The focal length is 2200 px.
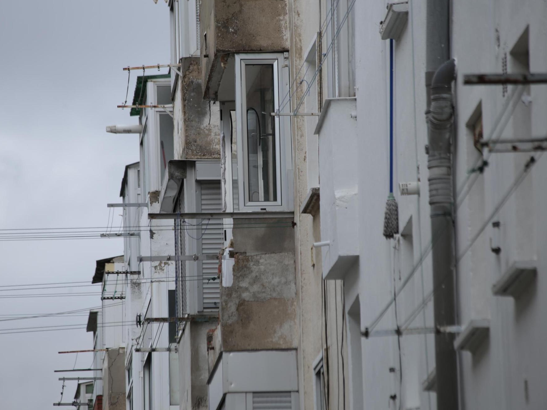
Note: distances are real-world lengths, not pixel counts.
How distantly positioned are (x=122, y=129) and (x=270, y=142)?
150ft

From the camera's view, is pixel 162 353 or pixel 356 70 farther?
pixel 162 353

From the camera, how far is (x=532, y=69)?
37.1ft

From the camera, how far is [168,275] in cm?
5611

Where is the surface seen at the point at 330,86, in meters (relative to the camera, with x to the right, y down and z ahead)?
(0.65, -1.34, 25.02)

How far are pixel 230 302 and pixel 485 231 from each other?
17975mm

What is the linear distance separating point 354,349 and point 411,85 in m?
6.70

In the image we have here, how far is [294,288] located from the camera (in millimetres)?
30268

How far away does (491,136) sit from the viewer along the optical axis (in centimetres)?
1229

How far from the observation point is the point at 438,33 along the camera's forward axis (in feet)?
47.5

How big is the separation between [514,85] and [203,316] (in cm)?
2761

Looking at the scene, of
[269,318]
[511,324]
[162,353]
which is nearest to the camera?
[511,324]

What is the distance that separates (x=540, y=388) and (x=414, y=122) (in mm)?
5321

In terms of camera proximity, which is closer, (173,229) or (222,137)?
(222,137)

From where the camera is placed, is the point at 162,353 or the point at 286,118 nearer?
the point at 286,118

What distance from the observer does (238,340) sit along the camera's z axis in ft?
99.9

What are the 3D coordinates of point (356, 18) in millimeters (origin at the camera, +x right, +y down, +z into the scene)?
(777, -1749, 20677)

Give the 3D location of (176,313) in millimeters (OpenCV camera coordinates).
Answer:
(-2133, 2386, 48206)

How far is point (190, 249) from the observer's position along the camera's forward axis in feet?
137

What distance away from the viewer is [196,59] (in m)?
42.3

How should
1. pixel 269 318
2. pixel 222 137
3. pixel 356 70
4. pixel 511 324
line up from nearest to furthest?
pixel 511 324 < pixel 356 70 < pixel 269 318 < pixel 222 137

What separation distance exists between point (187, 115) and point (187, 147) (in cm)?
65

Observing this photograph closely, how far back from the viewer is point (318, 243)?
21.7m
